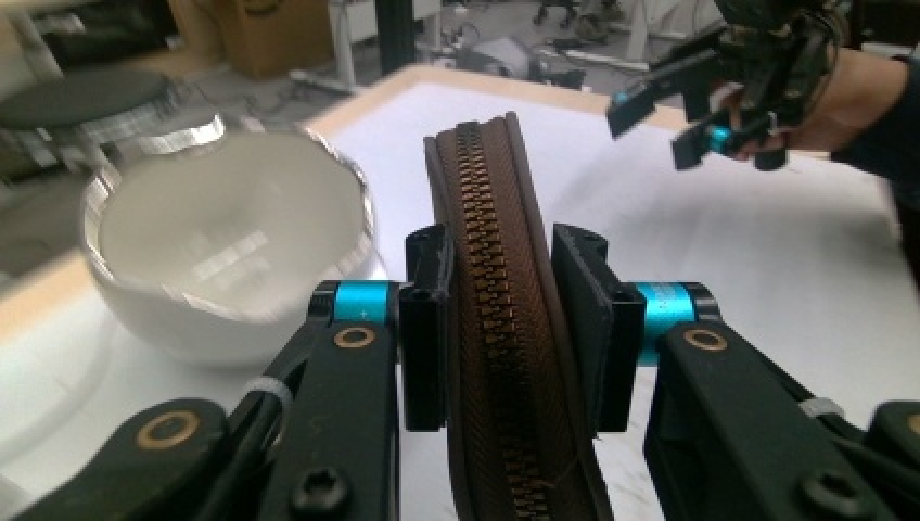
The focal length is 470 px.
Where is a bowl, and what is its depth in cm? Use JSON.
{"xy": [228, 213], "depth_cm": 27.4}
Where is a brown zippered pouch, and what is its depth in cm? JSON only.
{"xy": [526, 472], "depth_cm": 8.5}
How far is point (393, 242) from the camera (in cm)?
35.9
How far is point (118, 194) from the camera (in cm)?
21.6
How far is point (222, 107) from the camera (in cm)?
202.3
